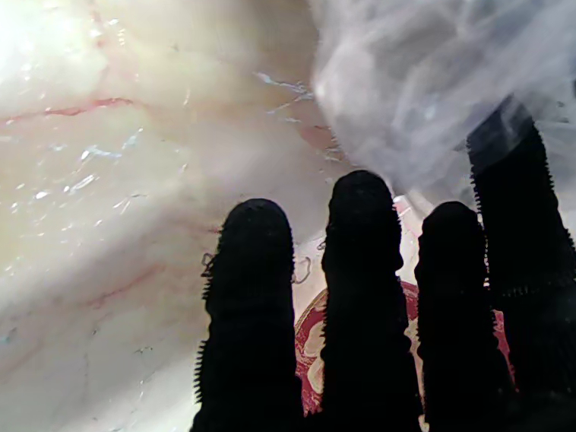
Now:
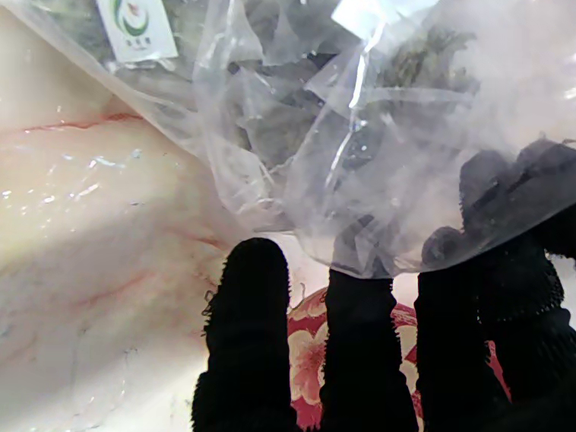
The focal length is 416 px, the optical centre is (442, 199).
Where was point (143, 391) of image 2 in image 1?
[162, 391]
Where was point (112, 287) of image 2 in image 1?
[119, 285]
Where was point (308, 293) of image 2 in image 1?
hidden
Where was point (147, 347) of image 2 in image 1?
[163, 346]
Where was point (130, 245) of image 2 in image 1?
[135, 239]
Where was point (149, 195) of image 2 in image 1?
[150, 185]
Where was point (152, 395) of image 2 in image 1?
[172, 395]
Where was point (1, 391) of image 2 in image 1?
[10, 399]
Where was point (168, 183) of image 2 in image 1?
[170, 172]
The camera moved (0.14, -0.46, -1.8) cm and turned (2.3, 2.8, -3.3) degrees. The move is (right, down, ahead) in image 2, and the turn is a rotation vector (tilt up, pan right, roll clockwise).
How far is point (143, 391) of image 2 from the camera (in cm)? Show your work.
Same point in image 1: (162, 391)
Lens distortion: small
Corrected for the turn = (162, 391) rotated by (-2.3, -2.8, 3.3) degrees = (114, 401)
Shift in x = 114 - 143 = -29 px
Pixels from centre = 114 - 442 = -328 px
Depth = (focal length × move right - pixels from centre × move ahead) / shift = (416 × 0.14 - (-328) × (-1.8)) / (-29) = (58.24 - 590.4) / (-29) = -532.16 / (-29) = 18.4 cm
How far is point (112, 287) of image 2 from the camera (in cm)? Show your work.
Same point in image 1: (119, 285)
Lens distortion: small
Corrected for the turn = (119, 285) rotated by (-2.3, -2.8, 3.3) degrees = (77, 286)
Shift in x = 77 - 112 = -35 px
Pixels from centre = 77 - 442 = -365 px
Depth = (focal length × move right - pixels from centre × move ahead) / shift = (416 × 0.14 - (-365) × (-1.8)) / (-35) = (58.24 - 657) / (-35) = -598.76 / (-35) = 17.1 cm
